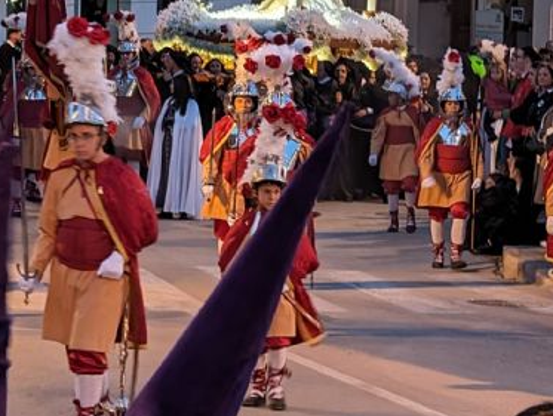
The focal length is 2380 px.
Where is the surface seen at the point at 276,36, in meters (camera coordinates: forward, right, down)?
(20.38, 0.00, -1.47)

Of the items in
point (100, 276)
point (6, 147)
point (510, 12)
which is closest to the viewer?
point (6, 147)

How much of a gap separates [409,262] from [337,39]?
6.50m

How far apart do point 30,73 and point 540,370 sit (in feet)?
29.0

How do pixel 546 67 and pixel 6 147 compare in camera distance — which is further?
pixel 546 67

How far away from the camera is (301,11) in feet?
91.3

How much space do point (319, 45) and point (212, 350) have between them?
2195 centimetres

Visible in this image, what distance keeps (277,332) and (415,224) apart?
32.0ft

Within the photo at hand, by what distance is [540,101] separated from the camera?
843 inches

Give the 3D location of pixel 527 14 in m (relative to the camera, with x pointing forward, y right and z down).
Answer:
(47.28, 4.95, -3.84)

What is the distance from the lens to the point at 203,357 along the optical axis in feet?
17.0

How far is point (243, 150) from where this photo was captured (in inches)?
610

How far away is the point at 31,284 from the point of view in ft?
43.7

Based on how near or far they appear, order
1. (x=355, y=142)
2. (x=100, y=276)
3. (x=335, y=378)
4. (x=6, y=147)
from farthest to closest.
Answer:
1. (x=355, y=142)
2. (x=335, y=378)
3. (x=100, y=276)
4. (x=6, y=147)

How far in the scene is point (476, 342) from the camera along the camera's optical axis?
55.6 feet

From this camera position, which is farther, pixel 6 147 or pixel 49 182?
pixel 49 182

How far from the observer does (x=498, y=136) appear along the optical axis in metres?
22.7

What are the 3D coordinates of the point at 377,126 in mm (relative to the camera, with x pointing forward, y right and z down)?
(23472, 991, -802)

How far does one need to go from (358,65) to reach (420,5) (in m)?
23.6

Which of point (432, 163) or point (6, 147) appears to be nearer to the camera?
point (6, 147)

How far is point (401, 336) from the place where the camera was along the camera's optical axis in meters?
17.1

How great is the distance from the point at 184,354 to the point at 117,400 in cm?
852

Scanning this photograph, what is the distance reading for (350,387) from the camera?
15.0 meters
